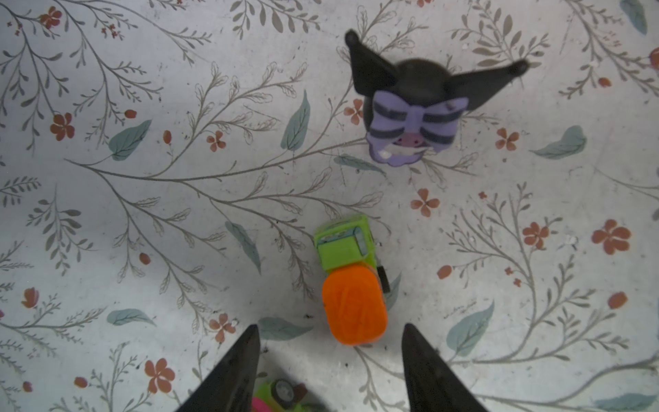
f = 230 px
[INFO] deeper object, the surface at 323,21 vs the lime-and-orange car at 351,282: the surface at 323,21
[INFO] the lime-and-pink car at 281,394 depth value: 11.9 cm
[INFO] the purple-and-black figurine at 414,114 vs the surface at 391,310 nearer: the purple-and-black figurine at 414,114
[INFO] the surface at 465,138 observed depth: 12.9 cm
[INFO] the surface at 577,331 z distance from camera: 11.6 cm
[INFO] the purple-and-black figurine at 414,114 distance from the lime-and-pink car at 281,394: 13.7 cm
